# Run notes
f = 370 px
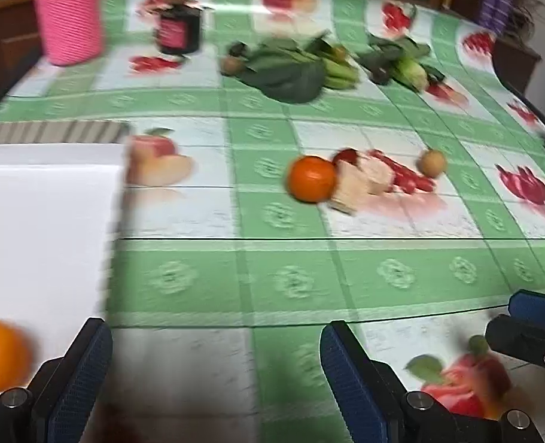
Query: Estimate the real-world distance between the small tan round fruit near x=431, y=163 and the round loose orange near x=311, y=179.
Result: 12.4 centimeters
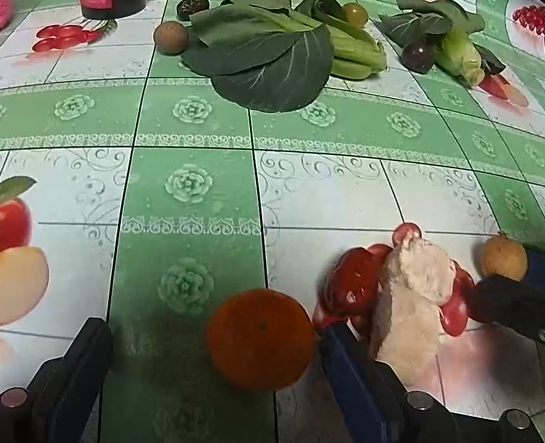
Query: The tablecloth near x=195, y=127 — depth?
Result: 18.2 centimeters
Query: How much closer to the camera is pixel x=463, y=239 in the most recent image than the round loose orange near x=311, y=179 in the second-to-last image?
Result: 7.0 centimeters
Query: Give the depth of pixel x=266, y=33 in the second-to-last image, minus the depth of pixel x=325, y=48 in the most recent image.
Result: 31.7 centimeters
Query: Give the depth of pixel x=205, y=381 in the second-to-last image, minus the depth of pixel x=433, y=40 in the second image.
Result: -11.0 centimeters
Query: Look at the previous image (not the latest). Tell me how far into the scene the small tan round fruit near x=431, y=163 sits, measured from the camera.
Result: 29.2 centimeters
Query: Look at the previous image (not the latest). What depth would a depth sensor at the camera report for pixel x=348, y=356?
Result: 9.8 centimeters
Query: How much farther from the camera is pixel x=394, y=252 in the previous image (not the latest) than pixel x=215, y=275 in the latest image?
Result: 9.9 centimeters
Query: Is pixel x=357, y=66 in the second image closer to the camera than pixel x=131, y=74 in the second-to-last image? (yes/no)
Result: Yes
